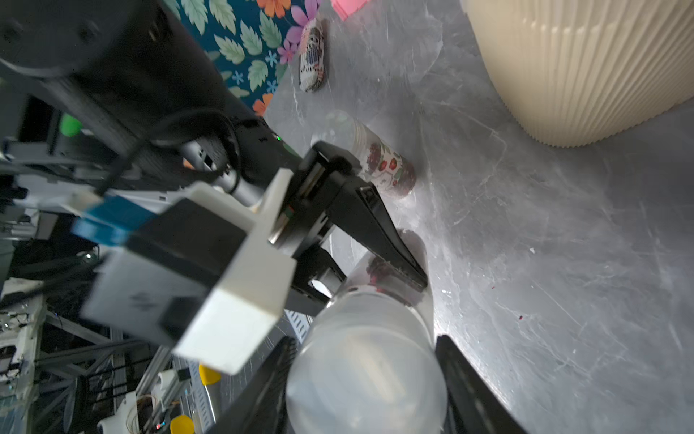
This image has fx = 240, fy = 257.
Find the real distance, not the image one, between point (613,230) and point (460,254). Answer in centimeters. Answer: ~15.1 centimeters
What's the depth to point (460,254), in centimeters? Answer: ~32.7 centimeters
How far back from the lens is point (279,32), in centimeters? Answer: ~64.0 centimeters
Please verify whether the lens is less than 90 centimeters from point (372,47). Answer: yes
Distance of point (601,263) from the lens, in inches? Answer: ~9.8 inches
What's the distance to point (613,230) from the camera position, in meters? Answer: ~0.249 meters
